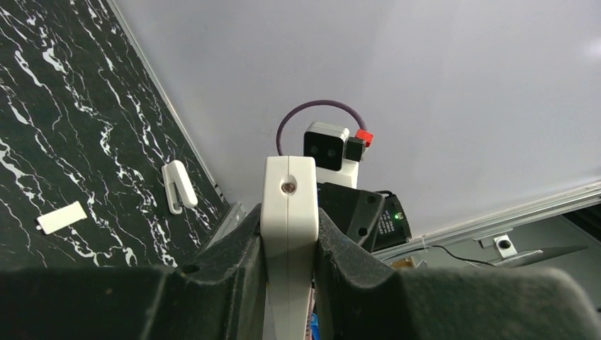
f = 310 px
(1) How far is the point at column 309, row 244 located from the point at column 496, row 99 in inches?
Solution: 31 inches
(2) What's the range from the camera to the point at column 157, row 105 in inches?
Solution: 28 inches
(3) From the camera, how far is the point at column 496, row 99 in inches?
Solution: 28 inches
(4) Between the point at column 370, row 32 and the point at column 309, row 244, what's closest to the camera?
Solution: the point at column 309, row 244
